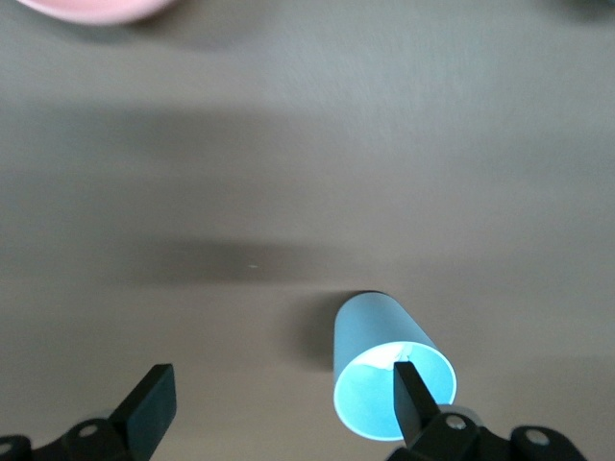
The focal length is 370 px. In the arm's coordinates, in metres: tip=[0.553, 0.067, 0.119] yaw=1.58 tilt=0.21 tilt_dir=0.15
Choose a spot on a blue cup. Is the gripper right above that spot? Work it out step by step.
Blue cup: at (377, 333)
Where the gripper would land: (288, 258)
Error right in the image ≈ 0.054 m
Error up in the image ≈ -0.022 m
Image right, in the arm's axes = (cos(yaw), sin(yaw)) = (cos(1.58), sin(1.58)) = (-0.009, 1.000)
Image up, in the arm's axes = (-sin(yaw), cos(yaw)) = (-1.000, -0.009)
Move = error right × image right + error up × image up = 0.054 × (-0.009, 1.000) + (-0.022) × (-1.000, -0.009) = (0.022, 0.054) m
Target = tip + move = (0.553, 0.067) + (0.022, 0.054) = (0.575, 0.121) m
Length of the move = √(0.022² + 0.054²) = 0.058 m
Lined up (within 0.02 m)? 0.058 ≥ 0.02, so no
